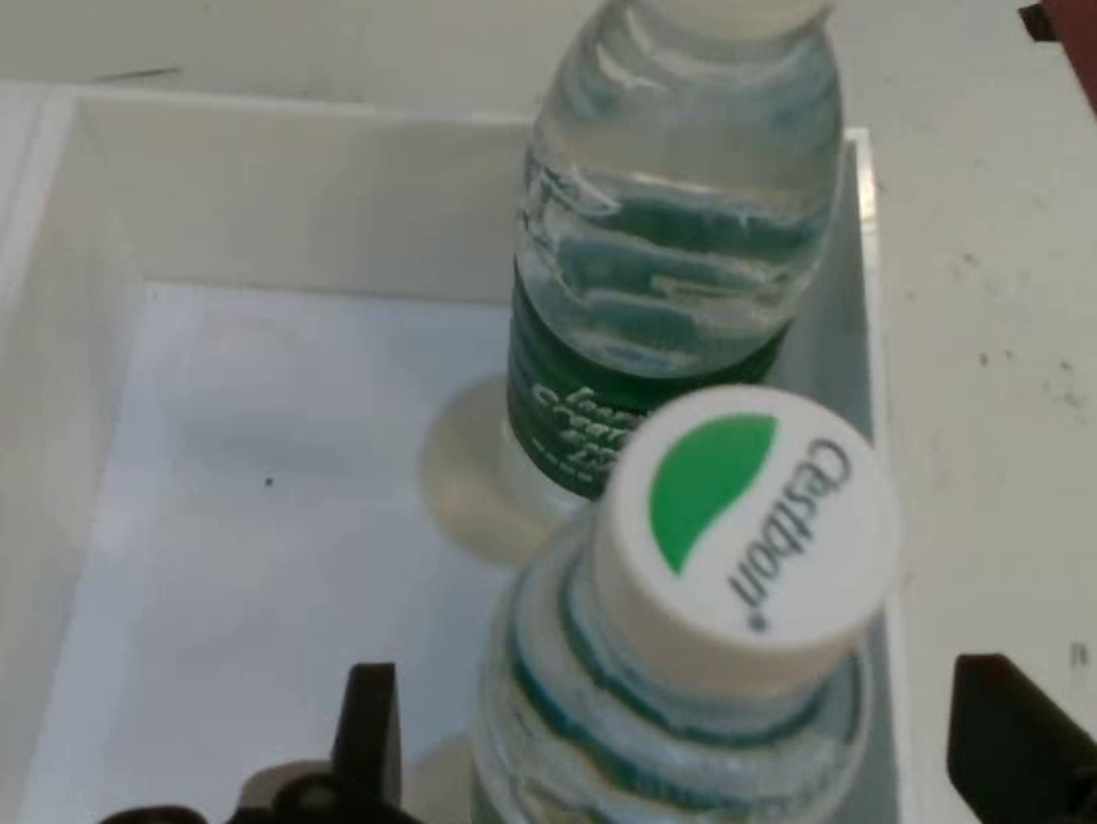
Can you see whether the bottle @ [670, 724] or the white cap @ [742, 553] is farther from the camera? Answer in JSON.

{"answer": "bottle"}

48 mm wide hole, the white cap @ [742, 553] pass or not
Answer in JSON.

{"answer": true}

